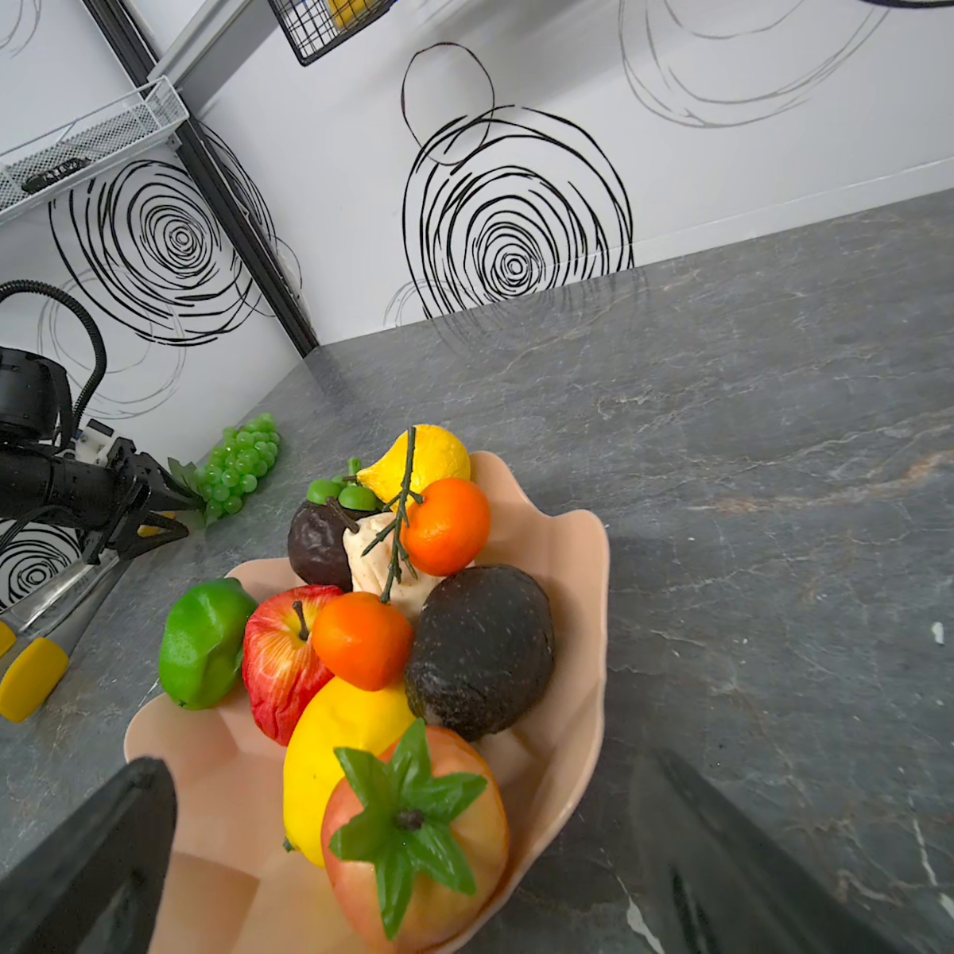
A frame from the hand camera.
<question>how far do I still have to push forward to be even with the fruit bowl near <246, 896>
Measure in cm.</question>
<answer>6.2</answer>
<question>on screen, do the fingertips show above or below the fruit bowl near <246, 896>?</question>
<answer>Above</answer>
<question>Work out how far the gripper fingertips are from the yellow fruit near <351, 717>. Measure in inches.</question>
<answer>5.4</answer>
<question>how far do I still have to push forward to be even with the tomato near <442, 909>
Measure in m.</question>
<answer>0.019</answer>
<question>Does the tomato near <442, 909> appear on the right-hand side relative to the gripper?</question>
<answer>Yes</answer>
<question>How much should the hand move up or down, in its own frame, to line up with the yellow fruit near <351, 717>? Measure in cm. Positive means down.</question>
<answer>9.7</answer>
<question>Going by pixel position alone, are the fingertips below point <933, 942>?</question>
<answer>No</answer>
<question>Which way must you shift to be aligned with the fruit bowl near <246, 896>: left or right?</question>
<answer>left</answer>
